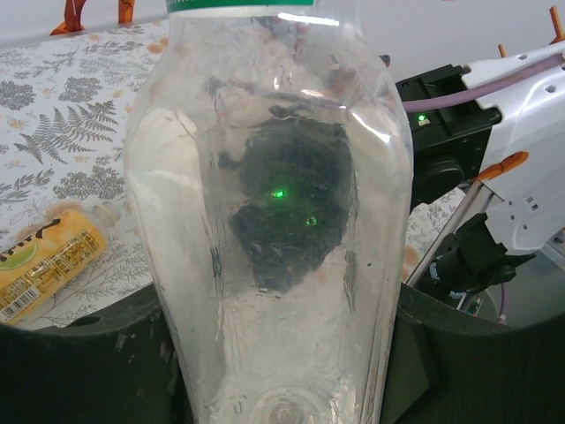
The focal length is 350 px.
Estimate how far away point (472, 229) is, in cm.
46.9
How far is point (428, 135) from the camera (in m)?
0.225
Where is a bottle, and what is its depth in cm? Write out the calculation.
Pixel: (38, 267)
Edges: (32, 232), (69, 281)
Size in pixels = √((69 − 32)² + (281 − 232)²) = 61 px
True size ≈ 6.1 cm
Depth = focal length × true size / size in pixels = 350 × 6.1 / 61 = 35.0 cm
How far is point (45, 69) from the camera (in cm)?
55.0
